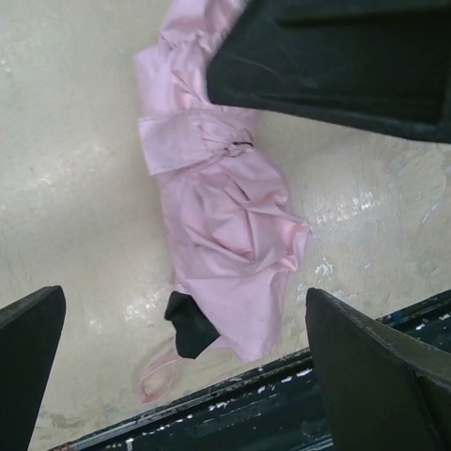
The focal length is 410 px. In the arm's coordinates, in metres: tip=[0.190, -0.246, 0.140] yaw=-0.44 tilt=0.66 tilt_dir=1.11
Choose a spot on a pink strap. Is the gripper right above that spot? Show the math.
Pink strap: at (147, 375)
Where the gripper would land: (186, 251)
Gap right in the picture ≈ -0.030 m
Gap up in the picture ≈ -0.114 m
Picture right, in the arm's axes = (cos(yaw), sin(yaw)) = (cos(-0.44), sin(-0.44)) = (0.905, -0.426)
Picture up, in the arm's axes = (-sin(yaw), cos(yaw)) = (0.426, 0.905)
Move = gap right × picture right + gap up × picture up = -0.030 × (0.905, -0.426) + (-0.114) × (0.426, 0.905) = (-0.076, -0.090) m
Goal = tip + move = (0.190, -0.246) + (-0.076, -0.090) = (0.114, -0.336) m
Distance to move = √((-0.076)² + (-0.090)²) = 0.118 m
Lined up (within 0.02 m)? 0.118 ≥ 0.02, so no
